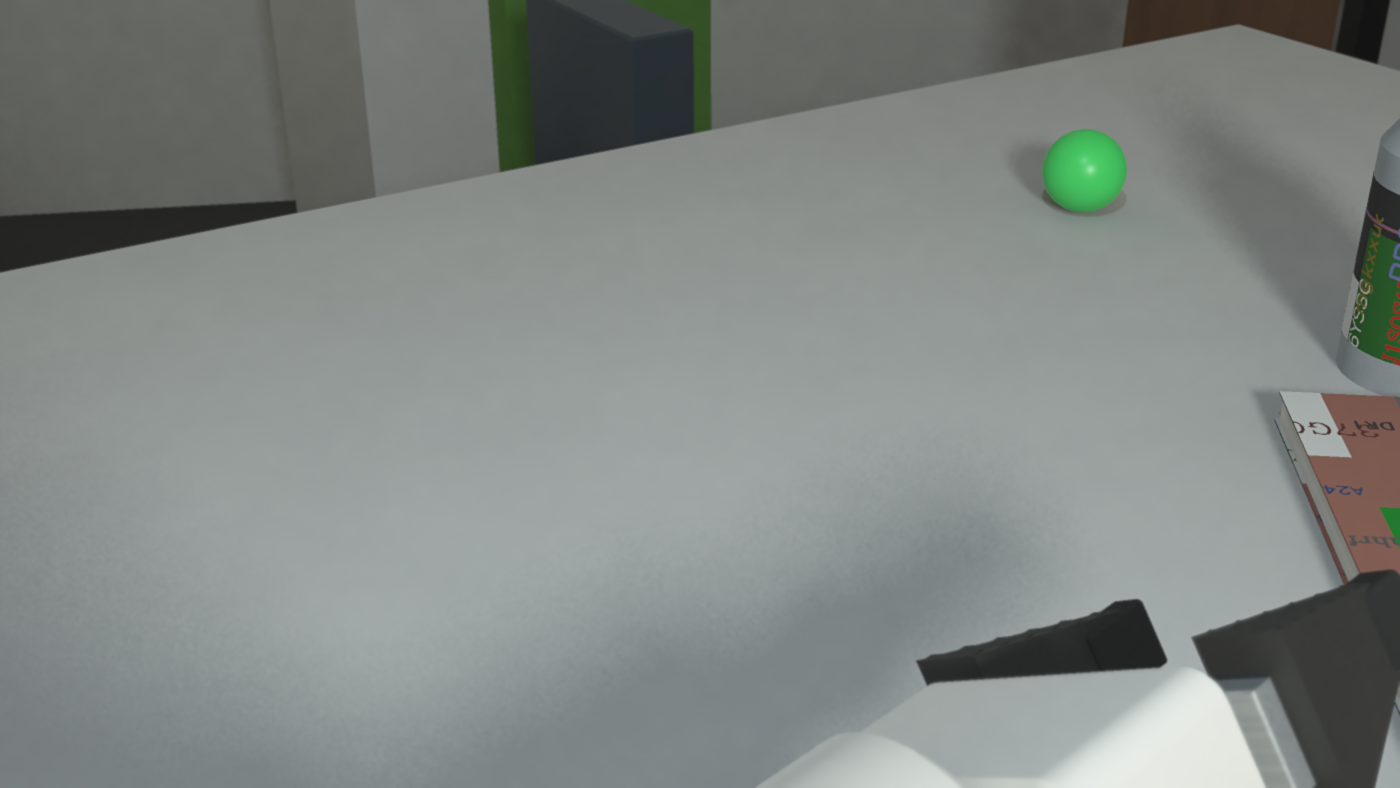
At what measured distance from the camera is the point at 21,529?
1.854 ft

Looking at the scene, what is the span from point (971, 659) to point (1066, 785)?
0.088 meters

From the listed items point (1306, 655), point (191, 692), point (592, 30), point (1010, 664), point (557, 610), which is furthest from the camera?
point (592, 30)

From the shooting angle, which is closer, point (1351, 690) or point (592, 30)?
point (1351, 690)

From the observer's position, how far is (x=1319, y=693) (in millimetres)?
286

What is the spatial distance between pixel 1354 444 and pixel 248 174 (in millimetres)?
3013

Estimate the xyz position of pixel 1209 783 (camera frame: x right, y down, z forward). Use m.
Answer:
(0.089, 0.068, 0.278)

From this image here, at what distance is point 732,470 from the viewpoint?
1.964 ft

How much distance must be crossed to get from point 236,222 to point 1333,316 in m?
2.832

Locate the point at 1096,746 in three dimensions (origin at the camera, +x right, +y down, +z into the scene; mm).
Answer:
(68, 60, 271)

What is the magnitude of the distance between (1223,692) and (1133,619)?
86 mm

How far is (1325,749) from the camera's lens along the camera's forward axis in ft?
0.930

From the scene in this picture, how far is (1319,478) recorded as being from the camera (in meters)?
0.566

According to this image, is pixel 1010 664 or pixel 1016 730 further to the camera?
pixel 1010 664

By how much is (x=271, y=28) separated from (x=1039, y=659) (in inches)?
121.19

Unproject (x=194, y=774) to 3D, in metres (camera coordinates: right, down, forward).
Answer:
(-0.144, 0.108, 0.451)

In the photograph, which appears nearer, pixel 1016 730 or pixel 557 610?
pixel 1016 730

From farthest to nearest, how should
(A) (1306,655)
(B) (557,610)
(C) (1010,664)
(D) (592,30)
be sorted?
(D) (592,30) → (B) (557,610) → (C) (1010,664) → (A) (1306,655)

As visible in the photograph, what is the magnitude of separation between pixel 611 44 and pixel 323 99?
0.401 metres

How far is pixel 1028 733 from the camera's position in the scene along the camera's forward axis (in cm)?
29.0

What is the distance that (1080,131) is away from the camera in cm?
81.4

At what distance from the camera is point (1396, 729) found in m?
0.466

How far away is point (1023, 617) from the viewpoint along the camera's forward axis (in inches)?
20.29
